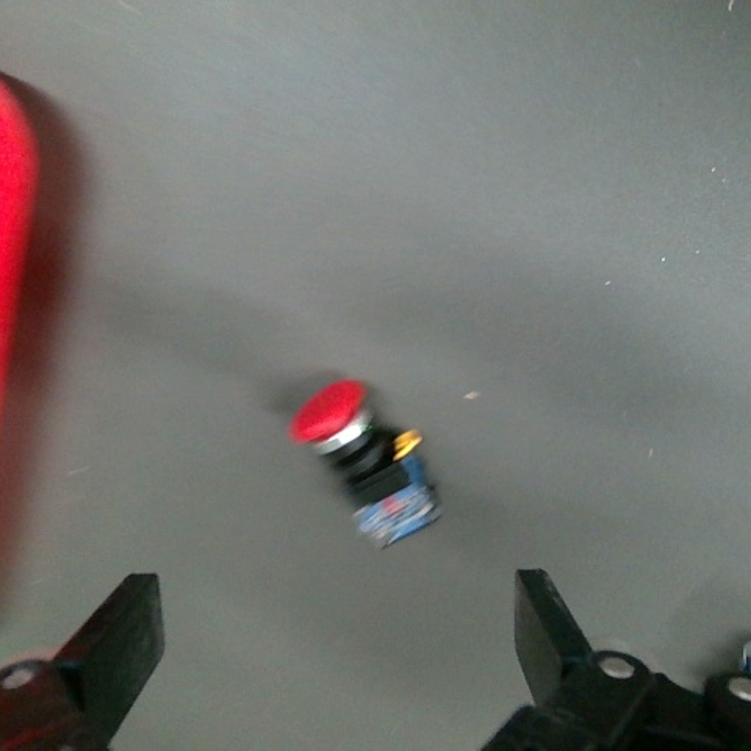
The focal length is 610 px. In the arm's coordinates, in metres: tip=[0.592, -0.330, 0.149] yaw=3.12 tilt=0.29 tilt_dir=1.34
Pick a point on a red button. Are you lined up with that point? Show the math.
Red button: at (330, 410)
Where the gripper would land: (375, 399)
Error right in the image ~ -0.019 m
Error up in the image ~ 0.004 m
Image right, in the arm's axes = (cos(yaw), sin(yaw)) = (cos(3.12), sin(3.12)) = (-1.000, 0.022)
Image up, in the arm's axes = (-sin(yaw), cos(yaw)) = (-0.022, -1.000)
Move = error right * image right + error up * image up = -0.019 * (-1.000, 0.022) + 0.004 * (-0.022, -1.000) = (0.019, -0.004) m
Goal = tip + move = (0.592, -0.330) + (0.019, -0.004) = (0.611, -0.334) m
Distance to move = sqrt(0.019**2 + (-0.004)**2) = 0.019 m
Lined up (within 0.02 m)? 0.019 < 0.02, so yes
